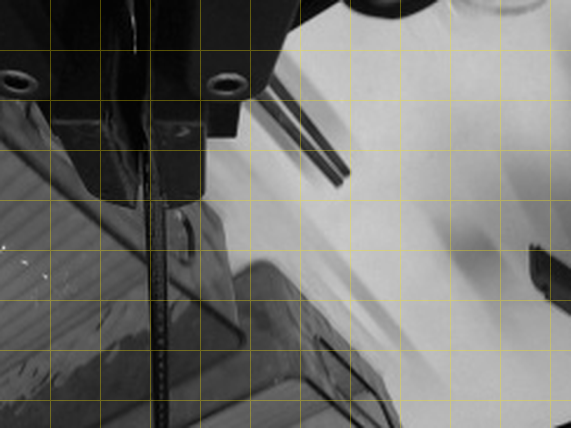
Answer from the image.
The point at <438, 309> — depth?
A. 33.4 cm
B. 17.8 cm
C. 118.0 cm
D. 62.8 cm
A.
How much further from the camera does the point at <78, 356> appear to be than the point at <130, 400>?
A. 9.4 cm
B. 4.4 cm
B.
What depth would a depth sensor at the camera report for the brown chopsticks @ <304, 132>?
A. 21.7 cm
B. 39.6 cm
A.
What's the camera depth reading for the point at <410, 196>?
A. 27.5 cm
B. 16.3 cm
A.
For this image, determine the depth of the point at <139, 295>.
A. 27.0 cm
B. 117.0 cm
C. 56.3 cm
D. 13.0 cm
A.
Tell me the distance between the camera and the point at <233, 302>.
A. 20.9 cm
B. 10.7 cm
A.
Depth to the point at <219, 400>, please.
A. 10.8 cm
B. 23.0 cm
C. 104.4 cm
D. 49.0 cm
B.
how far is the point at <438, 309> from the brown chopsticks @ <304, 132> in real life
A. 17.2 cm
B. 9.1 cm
A.
